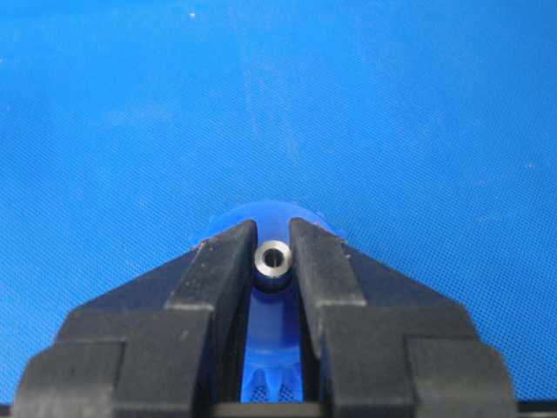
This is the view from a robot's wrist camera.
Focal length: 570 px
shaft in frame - Yes
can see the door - No
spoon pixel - Can't see any spoon
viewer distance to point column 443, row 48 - 265 mm
